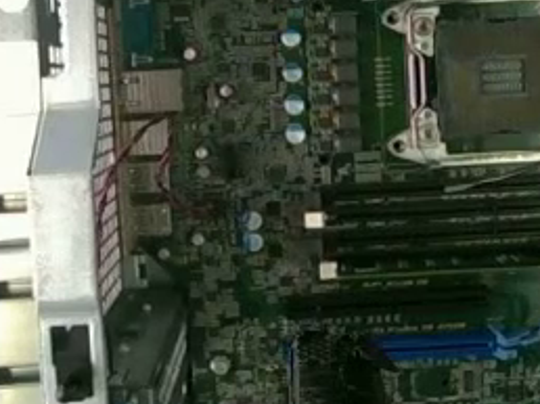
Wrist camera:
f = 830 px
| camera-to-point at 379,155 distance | 36.0 centimetres |
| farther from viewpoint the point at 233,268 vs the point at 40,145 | the point at 233,268 |
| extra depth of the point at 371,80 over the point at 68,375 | 13.6 centimetres |
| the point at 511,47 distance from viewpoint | 35.2 centimetres |
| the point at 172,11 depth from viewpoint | 35.2 centimetres |
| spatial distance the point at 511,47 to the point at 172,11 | 14.8 centimetres |
